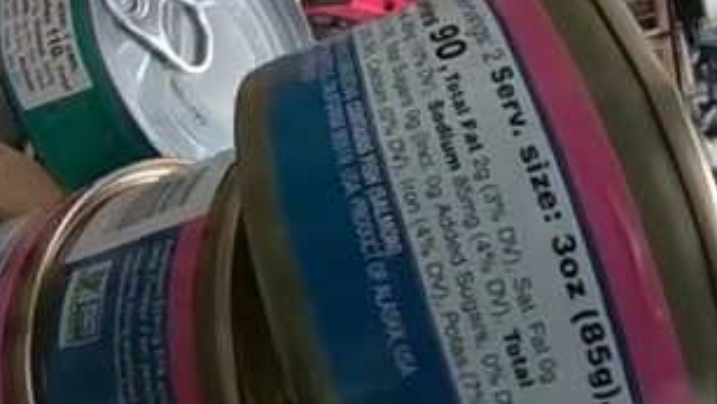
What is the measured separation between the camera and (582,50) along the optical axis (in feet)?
0.270

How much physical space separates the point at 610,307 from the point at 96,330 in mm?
83

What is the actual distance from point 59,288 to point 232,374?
4.0 centimetres

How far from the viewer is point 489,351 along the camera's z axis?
0.076m

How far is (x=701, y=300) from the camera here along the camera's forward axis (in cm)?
7.1

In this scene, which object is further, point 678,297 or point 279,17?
point 279,17

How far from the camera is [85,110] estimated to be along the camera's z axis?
0.594 feet

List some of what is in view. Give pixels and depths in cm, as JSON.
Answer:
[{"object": "like tin", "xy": [59, 398], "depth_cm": 12.7}, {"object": "blue-and-pink labelled tin", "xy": [493, 269], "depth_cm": 7.7}, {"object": "silver lid", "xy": [152, 22], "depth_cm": 19.3}]

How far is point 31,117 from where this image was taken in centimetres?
18.7

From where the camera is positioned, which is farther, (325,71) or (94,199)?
(94,199)

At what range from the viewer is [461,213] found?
0.260 feet

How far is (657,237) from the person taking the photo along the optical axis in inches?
2.88

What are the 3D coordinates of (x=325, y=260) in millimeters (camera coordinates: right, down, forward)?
(-3, 6, 82)

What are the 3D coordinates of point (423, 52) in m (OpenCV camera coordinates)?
(0.008, -0.017, 0.090)

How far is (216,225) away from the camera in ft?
0.393

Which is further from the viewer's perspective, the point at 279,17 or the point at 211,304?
the point at 279,17

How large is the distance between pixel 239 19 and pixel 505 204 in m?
0.161
